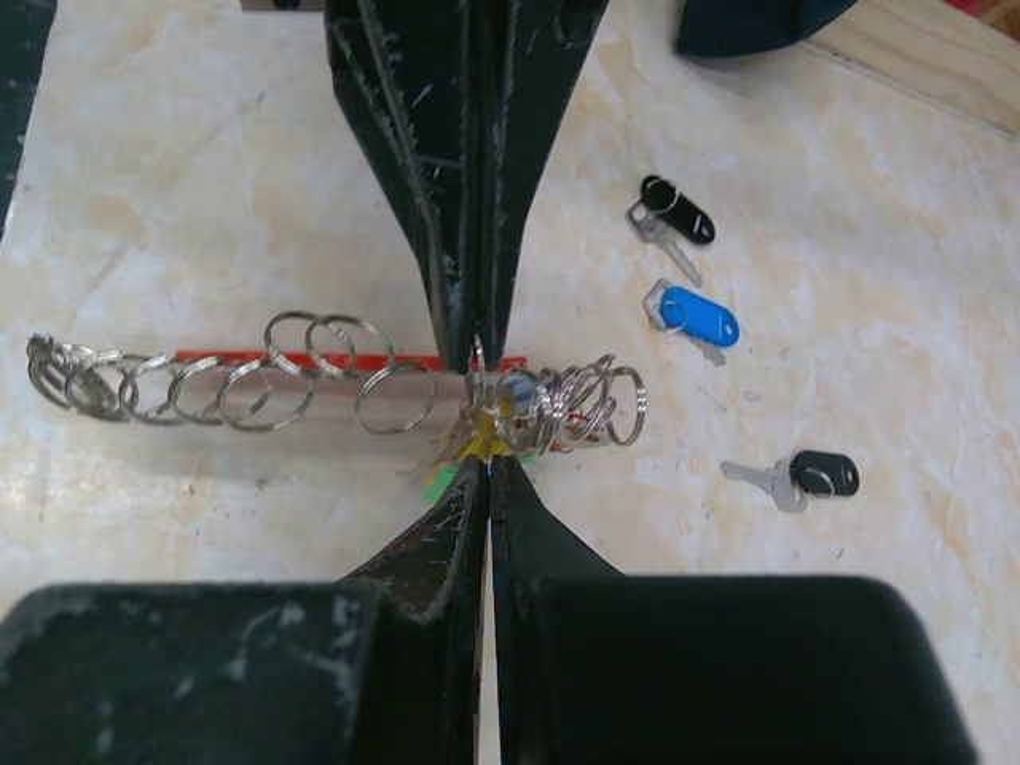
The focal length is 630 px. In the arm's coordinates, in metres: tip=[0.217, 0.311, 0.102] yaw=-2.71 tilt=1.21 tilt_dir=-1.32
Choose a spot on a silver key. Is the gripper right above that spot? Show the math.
Silver key: at (649, 227)
Going straight down, the gripper lands at: (391, 508)
Gap right in the image ≈ 0.120 m
Gap up in the image ≈ 0.143 m
Image right, in the arm's axes = (cos(yaw), sin(yaw)) = (cos(-2.71), sin(-2.71)) = (-0.908, -0.418)
Image up, in the arm's axes = (-sin(yaw), cos(yaw)) = (0.418, -0.908)
Move = gap right × image right + gap up × image up = 0.120 × (-0.908, -0.418) + 0.143 × (0.418, -0.908) = (-0.049, -0.180) m
Target = tip + move = (0.217, 0.311) + (-0.049, -0.180) = (0.168, 0.131) m
Distance to move = √((-0.049)² + (-0.180)²) = 0.187 m
Lined up (within 0.02 m)? 0.187 ≥ 0.02, so no
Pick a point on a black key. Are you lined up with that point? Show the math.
Black key: at (823, 474)
Going straight down, the gripper lands at: (391, 508)
Gap right in the image ≈ 0.207 m
Gap up in the image ≈ 0.024 m
Image right, in the arm's axes = (cos(yaw), sin(yaw)) = (cos(-2.71), sin(-2.71)) = (-0.908, -0.418)
Image up, in the arm's axes = (-sin(yaw), cos(yaw)) = (0.418, -0.908)
Move = gap right × image right + gap up × image up = 0.207 × (-0.908, -0.418) + 0.024 × (0.418, -0.908) = (-0.178, -0.108) m
Target = tip + move = (0.217, 0.311) + (-0.178, -0.108) = (0.039, 0.203) m
Distance to move = √((-0.178)² + (-0.108)²) = 0.208 m
Lined up (within 0.02 m)? 0.208 ≥ 0.02, so no
